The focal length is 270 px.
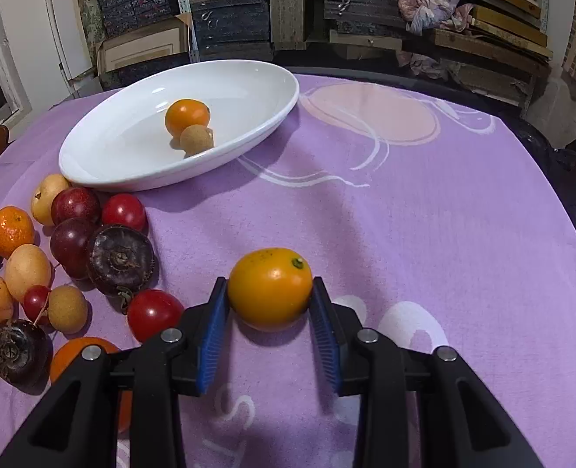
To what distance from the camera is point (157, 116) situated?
0.27 m

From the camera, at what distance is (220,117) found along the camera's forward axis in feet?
0.83

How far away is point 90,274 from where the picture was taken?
0.12 metres

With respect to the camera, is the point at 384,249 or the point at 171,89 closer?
the point at 384,249

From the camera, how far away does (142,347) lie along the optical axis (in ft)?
0.22

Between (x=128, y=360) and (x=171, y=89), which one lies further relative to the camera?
(x=171, y=89)

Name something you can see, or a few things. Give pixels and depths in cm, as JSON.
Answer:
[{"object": "yellow-orange kumquat", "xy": [270, 288], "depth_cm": 10.6}, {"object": "small tan longan", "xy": [196, 139], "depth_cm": 18.8}]

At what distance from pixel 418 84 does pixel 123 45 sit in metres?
1.59

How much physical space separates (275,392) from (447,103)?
0.39 meters

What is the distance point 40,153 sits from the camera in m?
0.27

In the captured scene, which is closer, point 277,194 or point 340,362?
point 340,362

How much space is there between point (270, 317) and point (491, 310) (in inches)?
5.23

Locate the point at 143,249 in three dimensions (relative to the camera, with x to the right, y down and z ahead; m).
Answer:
(-0.081, 0.009, 0.135)

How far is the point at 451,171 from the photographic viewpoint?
7.94 inches

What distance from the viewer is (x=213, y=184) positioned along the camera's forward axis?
19.4 cm

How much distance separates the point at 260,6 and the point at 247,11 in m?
0.07

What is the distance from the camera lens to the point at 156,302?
0.359 feet

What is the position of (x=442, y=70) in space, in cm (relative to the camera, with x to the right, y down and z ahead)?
(75.0, -75.0, 94.1)
